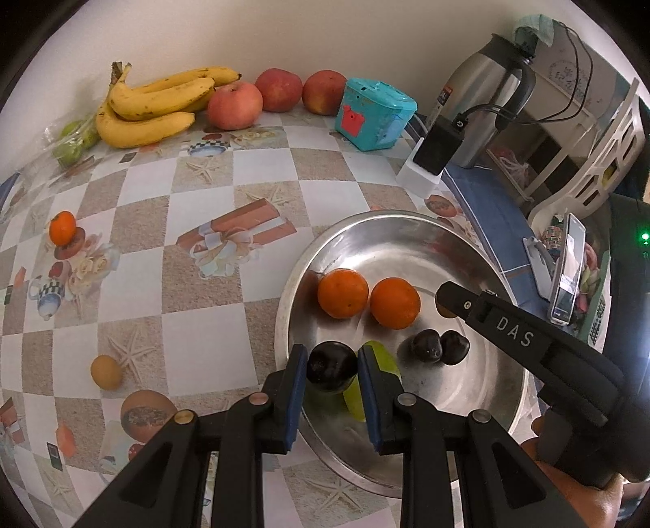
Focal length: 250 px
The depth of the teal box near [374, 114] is 247 mm.
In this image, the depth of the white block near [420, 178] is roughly 269 mm.
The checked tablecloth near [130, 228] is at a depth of 177 mm.
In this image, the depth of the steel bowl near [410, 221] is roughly 215 mm.
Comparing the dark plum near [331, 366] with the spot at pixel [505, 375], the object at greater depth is the spot at pixel [505, 375].
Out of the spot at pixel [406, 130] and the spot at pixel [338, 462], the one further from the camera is the spot at pixel [406, 130].
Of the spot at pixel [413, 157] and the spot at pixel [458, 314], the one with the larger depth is the spot at pixel [413, 157].
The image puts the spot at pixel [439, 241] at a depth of 228 mm.
